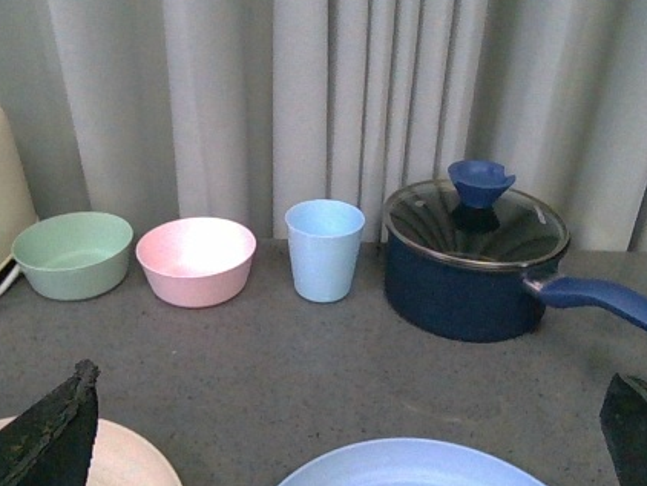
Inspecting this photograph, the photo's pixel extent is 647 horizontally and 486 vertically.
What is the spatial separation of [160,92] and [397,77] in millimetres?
252

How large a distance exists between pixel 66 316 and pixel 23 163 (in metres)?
0.232

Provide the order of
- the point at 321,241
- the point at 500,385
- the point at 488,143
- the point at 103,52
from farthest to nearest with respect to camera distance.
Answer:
the point at 488,143, the point at 103,52, the point at 321,241, the point at 500,385

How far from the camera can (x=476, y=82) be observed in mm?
628

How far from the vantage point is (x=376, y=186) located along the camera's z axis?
67.4 cm

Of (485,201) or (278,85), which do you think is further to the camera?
(278,85)

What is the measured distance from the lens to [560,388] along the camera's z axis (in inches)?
20.00

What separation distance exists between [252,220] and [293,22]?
24.3 centimetres

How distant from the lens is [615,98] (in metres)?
0.641

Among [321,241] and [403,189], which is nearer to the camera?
[321,241]

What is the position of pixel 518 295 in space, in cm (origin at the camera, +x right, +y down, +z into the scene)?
(16.8, 4.5, 53.4)

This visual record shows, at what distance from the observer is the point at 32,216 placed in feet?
2.191

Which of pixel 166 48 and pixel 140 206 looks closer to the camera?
pixel 166 48

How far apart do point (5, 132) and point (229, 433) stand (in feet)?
1.310

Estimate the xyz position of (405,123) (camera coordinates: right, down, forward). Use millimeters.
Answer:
(84, -123, 636)

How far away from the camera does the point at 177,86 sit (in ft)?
2.026

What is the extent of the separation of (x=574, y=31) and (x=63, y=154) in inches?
22.06

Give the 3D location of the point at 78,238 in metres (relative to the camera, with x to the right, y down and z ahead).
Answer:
(-0.266, -0.005, 0.651)

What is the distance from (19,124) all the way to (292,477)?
1.695 feet

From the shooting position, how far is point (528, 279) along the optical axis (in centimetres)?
52.5

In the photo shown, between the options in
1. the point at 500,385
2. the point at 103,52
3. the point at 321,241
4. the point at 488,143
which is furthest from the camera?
the point at 488,143

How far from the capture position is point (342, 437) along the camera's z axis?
45.2 centimetres

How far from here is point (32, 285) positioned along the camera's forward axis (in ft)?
1.926
